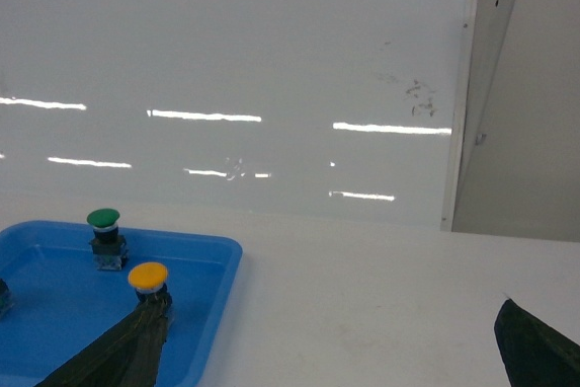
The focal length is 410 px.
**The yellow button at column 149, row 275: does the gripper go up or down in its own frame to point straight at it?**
Down.

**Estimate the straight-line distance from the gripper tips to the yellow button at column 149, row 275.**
About 34 cm.

